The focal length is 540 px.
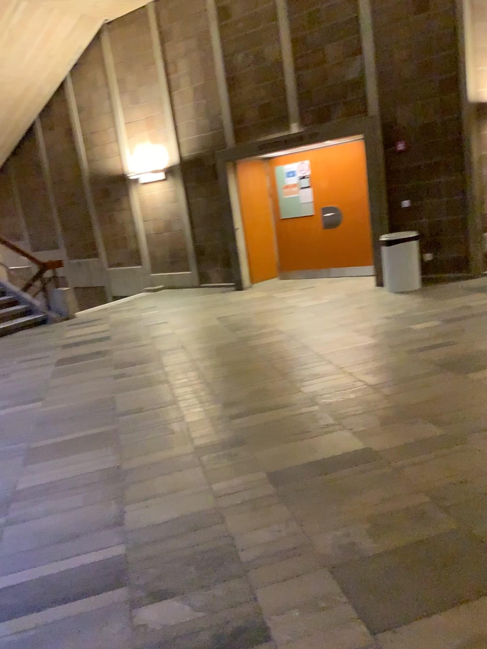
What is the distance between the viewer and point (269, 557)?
218 cm

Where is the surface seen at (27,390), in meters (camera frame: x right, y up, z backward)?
(-1.96, -0.67, -4.94)

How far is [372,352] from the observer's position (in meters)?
4.56

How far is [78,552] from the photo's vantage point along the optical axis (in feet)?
7.86

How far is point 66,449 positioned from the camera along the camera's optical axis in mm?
3551

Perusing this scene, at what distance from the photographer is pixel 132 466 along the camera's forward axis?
315 centimetres

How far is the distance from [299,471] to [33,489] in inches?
59.7

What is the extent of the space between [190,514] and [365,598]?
0.97 m

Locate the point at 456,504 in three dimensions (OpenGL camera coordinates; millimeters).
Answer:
(928, -811, -2336)

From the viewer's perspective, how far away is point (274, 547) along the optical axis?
2238 mm

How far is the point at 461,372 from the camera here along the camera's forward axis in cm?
381

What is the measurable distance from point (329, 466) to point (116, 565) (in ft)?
3.82

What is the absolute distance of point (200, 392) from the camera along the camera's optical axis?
13.7ft

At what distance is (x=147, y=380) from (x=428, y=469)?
2688mm

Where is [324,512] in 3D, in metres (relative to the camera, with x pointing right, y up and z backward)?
(0.37, -0.88, -2.43)

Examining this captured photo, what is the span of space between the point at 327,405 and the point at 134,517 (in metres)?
1.53

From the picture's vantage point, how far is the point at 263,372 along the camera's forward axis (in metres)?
4.44

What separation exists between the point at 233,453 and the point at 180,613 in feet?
4.04
